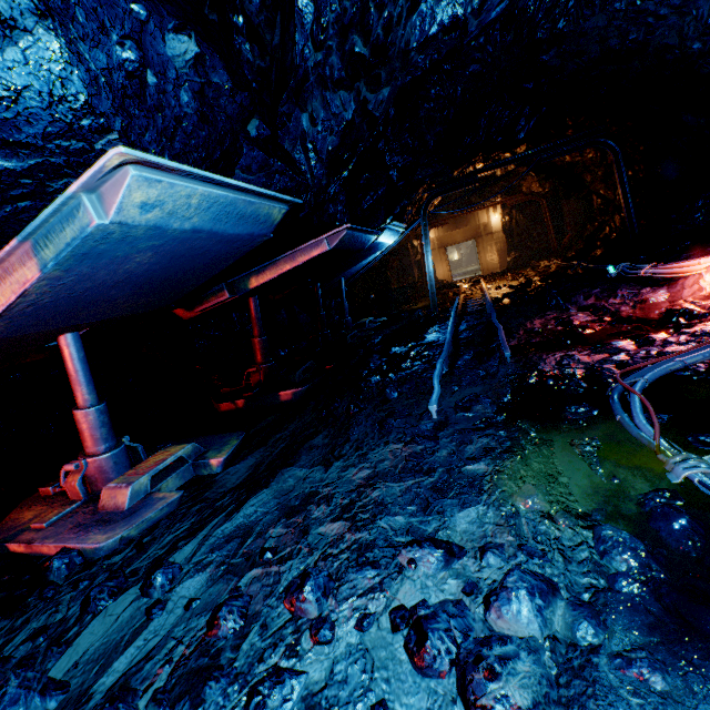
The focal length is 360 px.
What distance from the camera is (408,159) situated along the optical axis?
290 inches

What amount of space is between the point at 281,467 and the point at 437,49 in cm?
399

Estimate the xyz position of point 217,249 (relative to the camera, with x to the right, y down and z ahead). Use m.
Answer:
(-1.11, -0.86, 2.88)

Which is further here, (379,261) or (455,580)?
(379,261)

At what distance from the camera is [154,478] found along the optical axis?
11.0 ft

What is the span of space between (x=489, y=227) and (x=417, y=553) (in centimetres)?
2223

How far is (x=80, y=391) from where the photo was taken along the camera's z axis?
3.26 meters

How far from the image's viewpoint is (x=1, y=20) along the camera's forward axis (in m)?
1.20

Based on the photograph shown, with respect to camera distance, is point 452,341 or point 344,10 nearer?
point 344,10

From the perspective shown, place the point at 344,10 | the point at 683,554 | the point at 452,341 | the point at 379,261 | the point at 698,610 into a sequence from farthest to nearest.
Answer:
the point at 379,261
the point at 452,341
the point at 344,10
the point at 683,554
the point at 698,610

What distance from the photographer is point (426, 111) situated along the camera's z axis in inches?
249

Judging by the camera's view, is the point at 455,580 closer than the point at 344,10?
Yes

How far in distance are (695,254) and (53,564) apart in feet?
30.2

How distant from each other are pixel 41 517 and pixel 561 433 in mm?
4505

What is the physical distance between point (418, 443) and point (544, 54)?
6.98m

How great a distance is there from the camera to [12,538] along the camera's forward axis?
114 inches

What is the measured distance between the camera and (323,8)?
267cm

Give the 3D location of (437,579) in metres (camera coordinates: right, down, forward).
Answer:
(0.41, 1.10, 1.74)

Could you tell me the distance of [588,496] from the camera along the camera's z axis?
209cm

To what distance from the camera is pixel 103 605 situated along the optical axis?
79.2 inches

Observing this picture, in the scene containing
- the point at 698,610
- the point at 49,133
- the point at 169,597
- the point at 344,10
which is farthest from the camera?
the point at 344,10

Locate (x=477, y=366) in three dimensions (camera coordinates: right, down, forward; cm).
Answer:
(167, 16, 483)

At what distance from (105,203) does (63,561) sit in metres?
2.36
